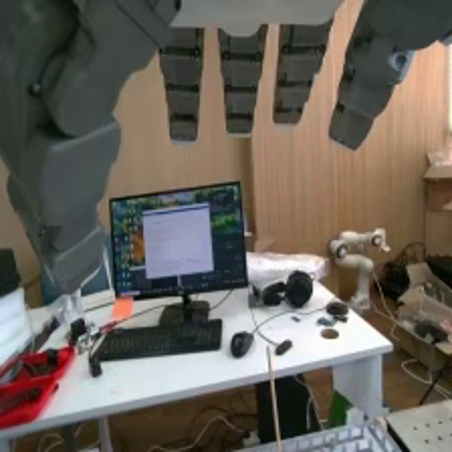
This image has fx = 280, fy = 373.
Distance (the monitor near (x=180, y=243), the keyboard near (x=160, y=340)) ... 293 millimeters
the monitor near (x=180, y=243) size along longest axis ... 533 millimeters
the monitor near (x=180, y=243) camera distance ... 1118 millimeters
camera range to the keyboard near (x=160, y=340) ... 974 millimeters
